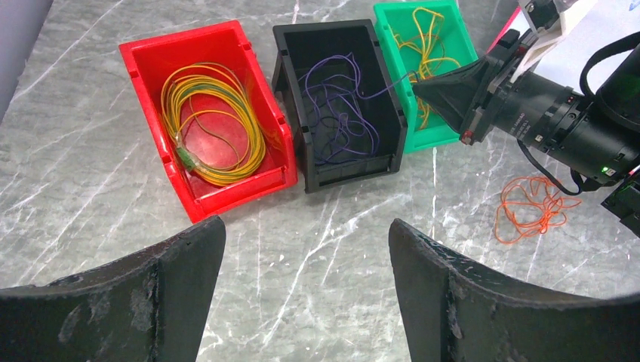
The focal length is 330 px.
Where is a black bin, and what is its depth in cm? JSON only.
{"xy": [330, 128], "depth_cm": 42.0}
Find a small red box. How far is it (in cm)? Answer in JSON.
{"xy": [216, 43], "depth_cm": 34.7}
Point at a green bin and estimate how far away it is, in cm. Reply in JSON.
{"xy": [403, 28], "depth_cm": 44.2}
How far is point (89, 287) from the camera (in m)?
0.067
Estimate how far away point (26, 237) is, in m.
0.317
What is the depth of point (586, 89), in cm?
27.4
